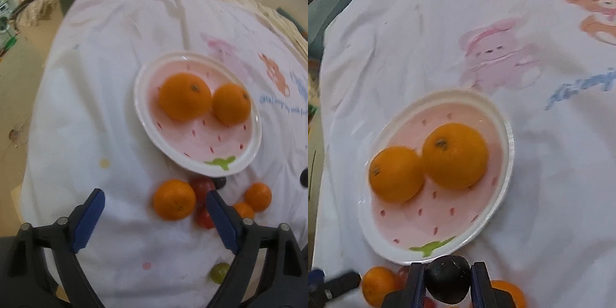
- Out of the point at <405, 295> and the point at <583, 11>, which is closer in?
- the point at <405, 295>
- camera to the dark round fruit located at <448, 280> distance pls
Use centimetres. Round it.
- 11 centimeters
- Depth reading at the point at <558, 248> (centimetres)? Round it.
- 17 centimeters
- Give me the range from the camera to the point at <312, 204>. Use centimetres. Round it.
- 152 centimeters
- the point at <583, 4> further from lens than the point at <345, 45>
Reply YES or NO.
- NO
